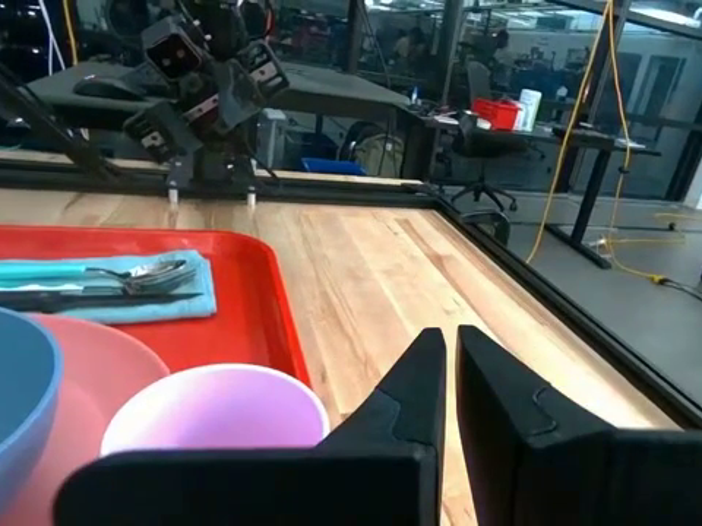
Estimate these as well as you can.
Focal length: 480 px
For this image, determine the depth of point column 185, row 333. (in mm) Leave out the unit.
414

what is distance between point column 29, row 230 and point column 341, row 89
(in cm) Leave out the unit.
78.9

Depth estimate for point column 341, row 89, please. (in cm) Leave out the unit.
113.3

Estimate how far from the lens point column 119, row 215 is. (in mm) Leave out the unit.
626

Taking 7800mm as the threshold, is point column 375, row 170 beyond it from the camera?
nope

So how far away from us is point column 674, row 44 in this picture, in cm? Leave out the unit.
400.0

